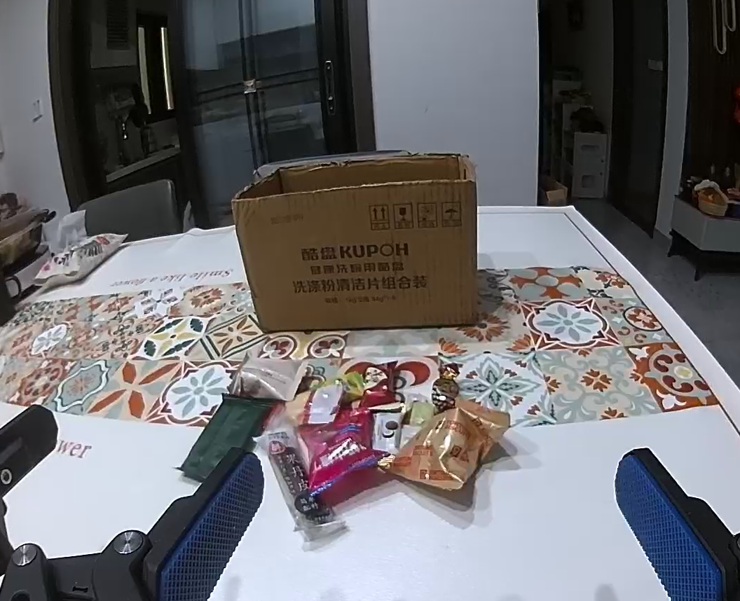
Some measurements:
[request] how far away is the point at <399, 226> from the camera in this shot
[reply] Maybe 38.1 centimeters.
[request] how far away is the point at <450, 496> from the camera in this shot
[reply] Maybe 25.4 centimeters.
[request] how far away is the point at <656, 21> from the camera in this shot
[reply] Maybe 193.5 centimeters.
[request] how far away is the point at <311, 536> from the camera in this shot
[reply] Maybe 24.0 centimeters.
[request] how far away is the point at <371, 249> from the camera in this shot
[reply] Maybe 39.6 centimeters.
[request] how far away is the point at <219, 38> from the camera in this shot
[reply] Maybe 145.5 centimeters.
